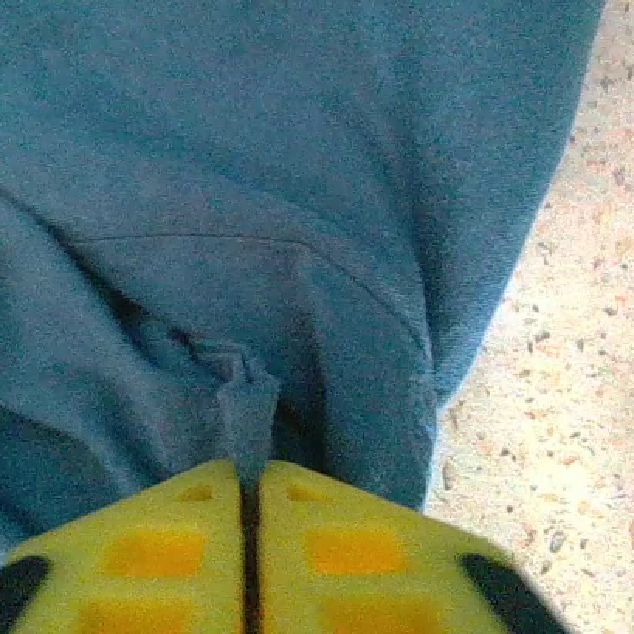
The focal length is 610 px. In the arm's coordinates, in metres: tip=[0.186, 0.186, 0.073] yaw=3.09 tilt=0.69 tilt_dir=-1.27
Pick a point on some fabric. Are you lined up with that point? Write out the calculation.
Fabric: at (141, 185)
Going straight down, the gripper lands at: (307, 455)
Gap right in the picture ~ -0.038 m
Gap up in the picture ~ 0.065 m
Picture right, in the arm's axes = (cos(yaw), sin(yaw)) = (cos(3.09), sin(3.09)) = (-0.999, 0.052)
Picture up, in the arm's axes = (-sin(yaw), cos(yaw)) = (-0.052, -0.999)
Move = gap right * picture right + gap up * picture up = -0.038 * (-0.999, 0.052) + 0.065 * (-0.052, -0.999) = (0.035, -0.067) m
New position = tip + move = (0.186, 0.186) + (0.035, -0.067) = (0.221, 0.119) m
Length of the move = sqrt(0.035**2 + (-0.067)**2) = 0.076 m
Lined up (within 0.02 m)? 0.076 >= 0.02, so no
